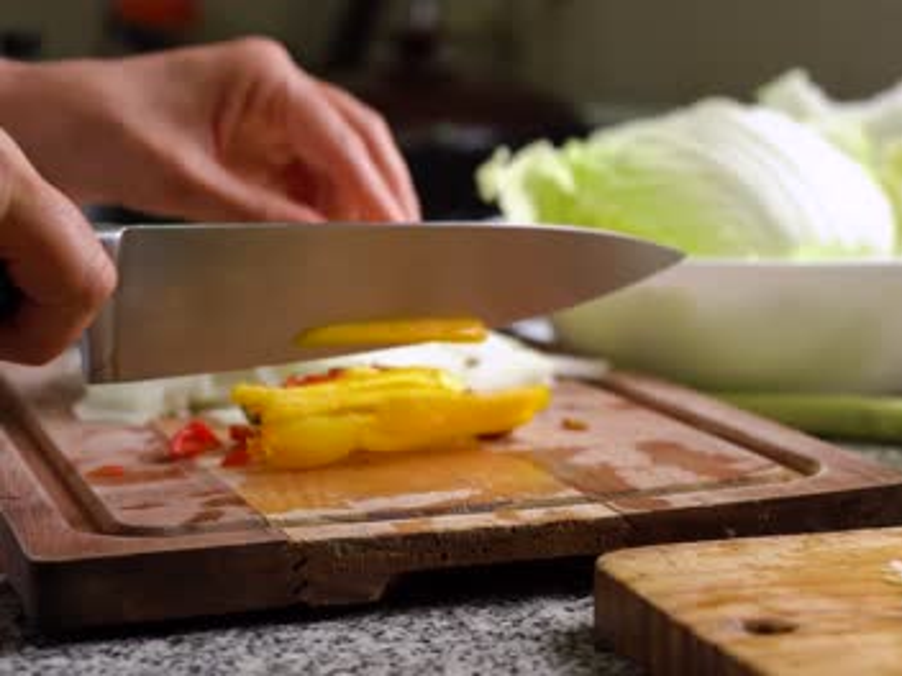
the camera and the yellow bell pepper seen at 377,416 less than 2.1 m apart? True or false?
Answer:
True
How far away from the viewer does the white bowl sit? Roughly is fine.
Answer:
1.30 m
Range to the chef's knife? Roughly is fine.
Answer:
1.12 m
The spot at pixel 498,275 is how far from the camera? Roughly is fine.
Answer:
1.15 m
Work out which of the spot at pixel 67,167 and the spot at pixel 506,515 is closer to the camera.
Answer:
The spot at pixel 506,515
What's the camera depth reading for the spot at pixel 416,523? Roughly is fine.
Answer:
1.01 m
